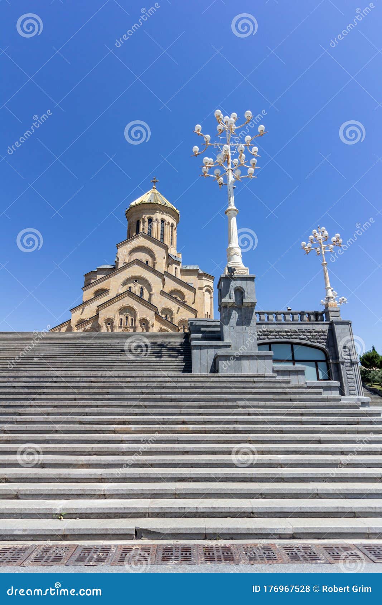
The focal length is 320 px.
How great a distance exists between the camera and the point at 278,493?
183 inches

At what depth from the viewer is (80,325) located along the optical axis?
28.8 m

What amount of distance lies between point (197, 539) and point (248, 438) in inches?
90.0

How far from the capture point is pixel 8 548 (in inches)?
144

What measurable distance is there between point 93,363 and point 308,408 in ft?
23.8

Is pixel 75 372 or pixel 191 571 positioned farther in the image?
pixel 75 372

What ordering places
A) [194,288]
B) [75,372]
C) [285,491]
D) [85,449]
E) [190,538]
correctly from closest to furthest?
[190,538] → [285,491] → [85,449] → [75,372] → [194,288]

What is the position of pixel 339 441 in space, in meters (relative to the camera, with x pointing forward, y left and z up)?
(6.00, -2.77, -2.59)

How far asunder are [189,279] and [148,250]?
8626mm

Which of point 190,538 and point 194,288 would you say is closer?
point 190,538

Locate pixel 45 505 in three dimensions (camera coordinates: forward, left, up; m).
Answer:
(4.42, 2.00, -2.78)

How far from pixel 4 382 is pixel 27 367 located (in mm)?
1914

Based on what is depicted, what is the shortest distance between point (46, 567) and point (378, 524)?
3.90 metres

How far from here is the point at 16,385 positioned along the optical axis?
8.26 meters

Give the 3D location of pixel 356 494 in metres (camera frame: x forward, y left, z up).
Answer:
(4.71, -2.42, -2.81)

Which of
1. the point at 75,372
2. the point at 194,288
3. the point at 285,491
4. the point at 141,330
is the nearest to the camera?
the point at 285,491

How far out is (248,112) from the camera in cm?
1159

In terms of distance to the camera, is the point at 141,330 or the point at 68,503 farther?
the point at 141,330

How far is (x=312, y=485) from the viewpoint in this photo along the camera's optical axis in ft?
15.9

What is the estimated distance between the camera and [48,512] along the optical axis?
168 inches

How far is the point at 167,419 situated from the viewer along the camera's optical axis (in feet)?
21.0

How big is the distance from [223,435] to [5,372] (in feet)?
24.2

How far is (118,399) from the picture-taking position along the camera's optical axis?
7332 millimetres
